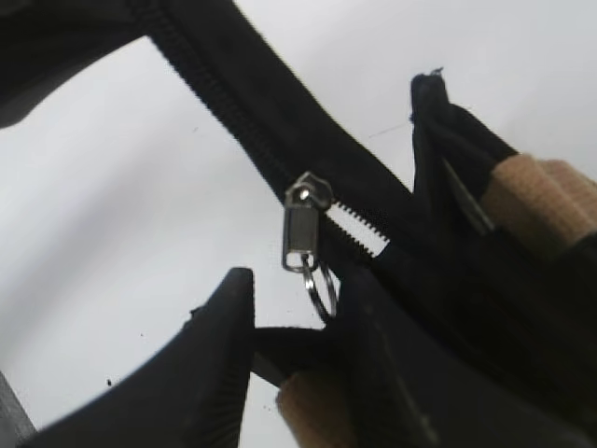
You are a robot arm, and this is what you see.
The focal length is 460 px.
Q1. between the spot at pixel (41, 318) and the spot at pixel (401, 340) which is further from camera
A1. The spot at pixel (41, 318).

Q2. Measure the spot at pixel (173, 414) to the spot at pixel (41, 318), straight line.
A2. Approx. 389 millimeters.

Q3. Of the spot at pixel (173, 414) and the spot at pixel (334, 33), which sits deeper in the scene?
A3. The spot at pixel (334, 33).

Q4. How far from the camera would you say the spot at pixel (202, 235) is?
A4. Approx. 356 millimeters.

